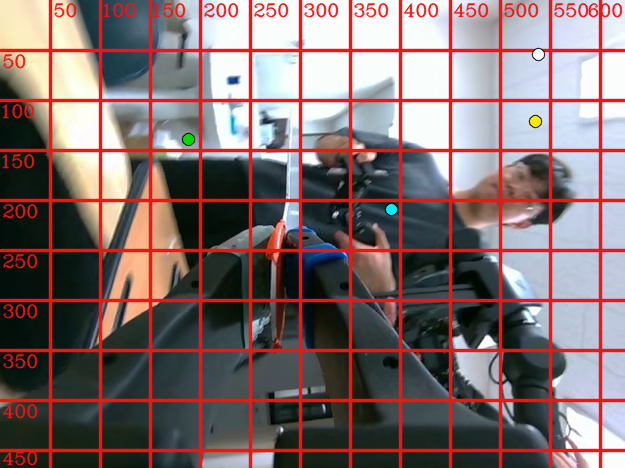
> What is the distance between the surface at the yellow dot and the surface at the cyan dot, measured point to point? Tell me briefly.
Just about 5.3 ft.
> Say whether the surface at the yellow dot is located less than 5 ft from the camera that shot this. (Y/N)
N.
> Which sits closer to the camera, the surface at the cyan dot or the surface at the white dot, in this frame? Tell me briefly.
It's the surface at the cyan dot.
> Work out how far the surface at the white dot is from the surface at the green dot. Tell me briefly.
Roughly 6.7 ft.
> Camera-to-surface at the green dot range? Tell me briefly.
It's roughly 7.3 ft from the lens.
